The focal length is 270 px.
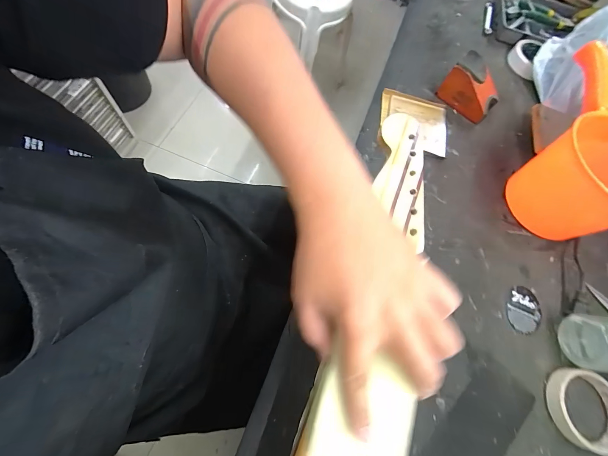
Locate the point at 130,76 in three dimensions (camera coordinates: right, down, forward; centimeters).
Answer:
(-80.3, -70.1, 126.8)

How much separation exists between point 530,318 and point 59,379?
20.62 inches

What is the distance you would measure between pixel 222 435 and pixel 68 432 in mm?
890

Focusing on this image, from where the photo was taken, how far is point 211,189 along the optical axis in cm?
51.9

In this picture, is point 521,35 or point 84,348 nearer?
point 84,348

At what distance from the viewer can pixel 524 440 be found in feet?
1.047

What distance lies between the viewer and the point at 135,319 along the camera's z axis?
0.250 m

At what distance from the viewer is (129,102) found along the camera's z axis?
135.0 centimetres

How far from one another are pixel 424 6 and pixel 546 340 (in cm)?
70.6

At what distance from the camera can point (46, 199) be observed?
18.8 centimetres

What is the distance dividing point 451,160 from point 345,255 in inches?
14.69

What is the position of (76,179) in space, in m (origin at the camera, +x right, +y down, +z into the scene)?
(-0.181, -0.038, 0.217)

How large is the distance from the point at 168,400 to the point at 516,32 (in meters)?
0.941

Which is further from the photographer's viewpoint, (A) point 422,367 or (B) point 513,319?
(B) point 513,319

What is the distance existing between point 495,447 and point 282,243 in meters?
0.402

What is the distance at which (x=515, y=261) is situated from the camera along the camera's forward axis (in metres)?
0.411

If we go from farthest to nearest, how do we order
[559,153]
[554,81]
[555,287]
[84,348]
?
[554,81] > [555,287] > [559,153] > [84,348]

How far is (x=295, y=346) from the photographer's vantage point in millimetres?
333

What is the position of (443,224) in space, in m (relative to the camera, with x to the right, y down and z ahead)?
(0.214, -0.006, 0.420)

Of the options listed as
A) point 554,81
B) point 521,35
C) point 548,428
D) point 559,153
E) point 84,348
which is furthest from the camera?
point 521,35

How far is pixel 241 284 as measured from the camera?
18.88 inches

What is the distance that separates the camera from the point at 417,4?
62.8 cm

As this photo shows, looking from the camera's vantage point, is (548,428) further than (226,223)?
No
